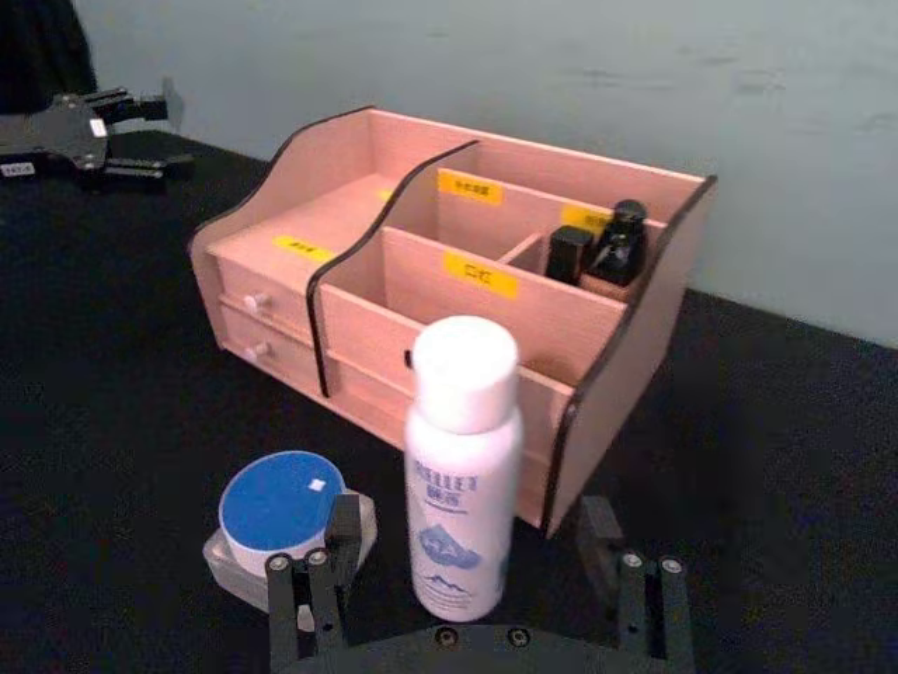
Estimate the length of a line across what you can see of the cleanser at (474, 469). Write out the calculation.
Real span ~ 4.1 cm
Edges: (404, 469), (518, 469)
Span in pixels = 518 - 404 = 114 px
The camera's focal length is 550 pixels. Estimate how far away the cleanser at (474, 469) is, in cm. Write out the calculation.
Depth = focal length * real span / span in pixels = 550 * 4.1 / 114 = 19.8 cm
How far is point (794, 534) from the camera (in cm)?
28.7
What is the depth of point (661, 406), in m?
0.367
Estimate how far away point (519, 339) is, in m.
0.321
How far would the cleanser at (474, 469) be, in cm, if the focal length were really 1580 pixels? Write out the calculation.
Depth = focal length * real span / span in pixels = 1580 * 4.1 / 114 = 56.8 cm
